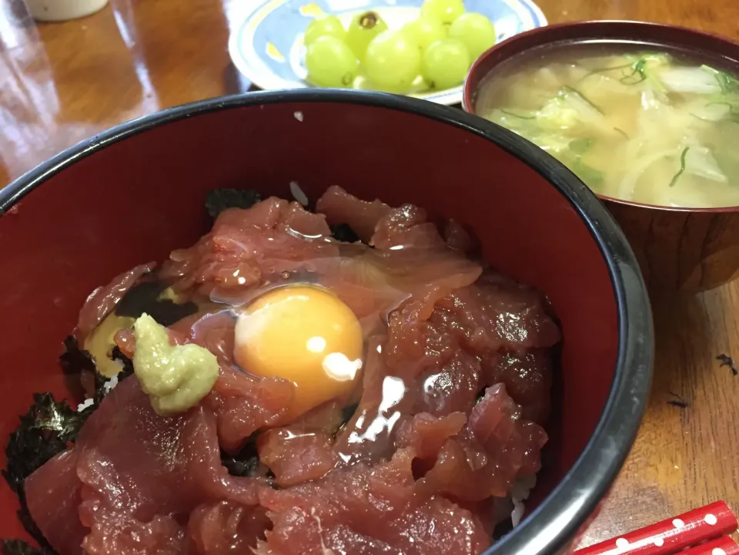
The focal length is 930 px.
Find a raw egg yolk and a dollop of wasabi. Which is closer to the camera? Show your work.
Raw egg yolk: at (302, 344), depth ≈ 26.0 cm
Dollop of wasabi: at (171, 368), depth ≈ 22.6 cm
Compare the depths: 22.6 < 26.0
Answer: dollop of wasabi
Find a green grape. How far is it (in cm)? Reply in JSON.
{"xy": [392, 61], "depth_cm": 37.4}
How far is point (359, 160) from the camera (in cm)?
28.0
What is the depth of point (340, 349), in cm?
26.1
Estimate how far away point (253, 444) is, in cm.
24.5
